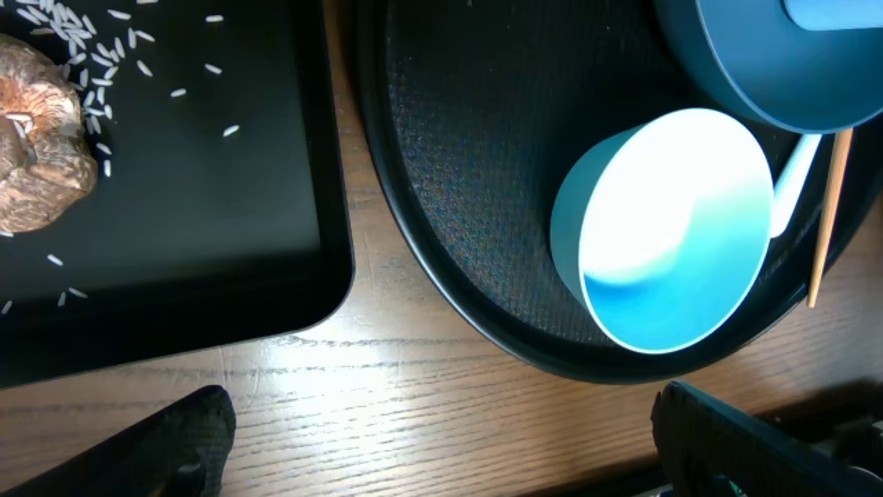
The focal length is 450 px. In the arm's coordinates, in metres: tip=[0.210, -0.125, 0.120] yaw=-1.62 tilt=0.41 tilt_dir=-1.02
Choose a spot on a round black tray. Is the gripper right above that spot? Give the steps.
Round black tray: pixel (504, 82)
Where the gripper would land: (349, 259)
Offset right in the picture ≈ 0.077 m
Offset up in the picture ≈ 0.085 m
Picture right, in the arm's axes = (cos(yaw), sin(yaw)) = (cos(-1.62), sin(-1.62)) = (-0.049, -0.999)
Picture up, in the arm's axes = (-sin(yaw), cos(yaw)) = (0.999, -0.049)
Move = offset right · picture right + offset up · picture up = 0.077 · (-0.049, -0.999) + 0.085 · (0.999, -0.049) = (0.081, -0.081) m
New position = tip + move = (0.210, -0.125) + (0.081, -0.081) = (0.291, -0.206) m
Length of the move = √(0.081² + (-0.081)²) = 0.115 m
Lined up (within 0.02 m)? 0.115 ≥ 0.02, so no
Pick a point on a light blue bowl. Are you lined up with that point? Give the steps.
Light blue bowl: pixel (660, 232)
Where the gripper would land: (349, 259)
Offset right in the picture ≈ 0.177 m
Offset up in the picture ≈ 0.007 m
Picture right, in the arm's axes = (cos(yaw), sin(yaw)) = (cos(-1.62), sin(-1.62)) = (-0.049, -0.999)
Picture up, in the arm's axes = (-sin(yaw), cos(yaw)) = (0.999, -0.049)
Move = offset right · picture right + offset up · picture up = 0.177 · (-0.049, -0.999) + 0.007 · (0.999, -0.049) = (-0.002, -0.177) m
New position = tip + move = (0.210, -0.125) + (-0.002, -0.177) = (0.208, -0.302) m
Length of the move = √((-0.002)² + (-0.177)²) = 0.177 m
Lined up (within 0.02 m)? 0.177 ≥ 0.02, so no
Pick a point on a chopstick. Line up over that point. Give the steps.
Chopstick: pixel (832, 188)
Where the gripper would land: (349, 259)
Offset right in the picture ≈ 0.303 m
Offset up in the picture ≈ 0.031 m
Picture right, in the arm's axes = (cos(yaw), sin(yaw)) = (cos(-1.62), sin(-1.62)) = (-0.049, -0.999)
Picture up, in the arm's axes = (-sin(yaw), cos(yaw)) = (0.999, -0.049)
Move = offset right · picture right + offset up · picture up = 0.303 · (-0.049, -0.999) + 0.031 · (0.999, -0.049) = (0.016, -0.304) m
New position = tip + move = (0.210, -0.125) + (0.016, -0.304) = (0.226, -0.429) m
Length of the move = √(0.016² + (-0.304)²) = 0.304 m
Lined up to begin with (within 0.02 m)? 0.304 ≥ 0.02, so no
